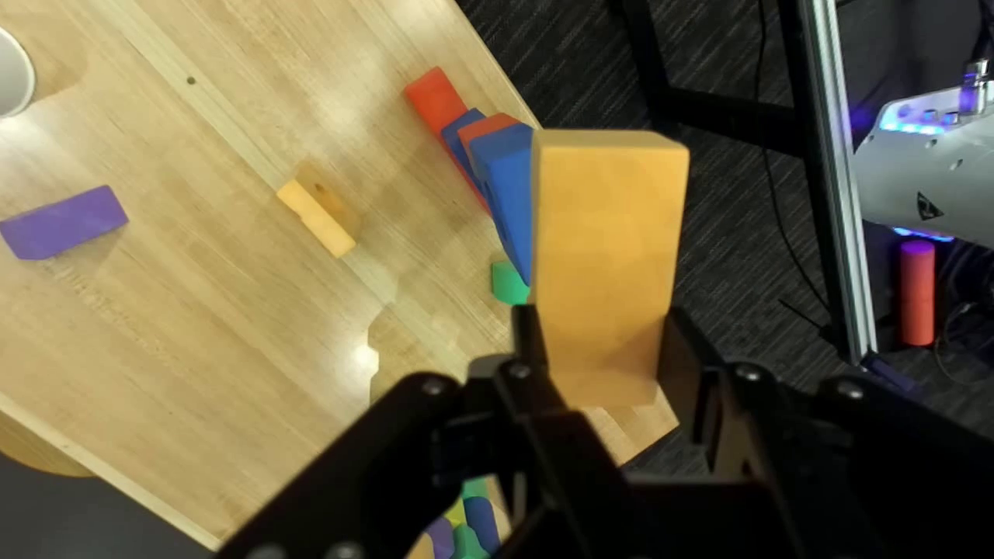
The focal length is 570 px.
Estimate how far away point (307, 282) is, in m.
0.582
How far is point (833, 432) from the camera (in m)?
0.114
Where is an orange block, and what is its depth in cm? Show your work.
Location: (432, 95)
Opposite edges: (420, 115), (455, 90)
Size in pixels = √((455 - 420)² + (115 - 90)²) = 43 px
Real size ≈ 3.8 cm
Depth = focal length × real size / size in pixels = 570 × 3.8 / 43 = 50.4 cm
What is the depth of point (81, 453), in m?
0.616
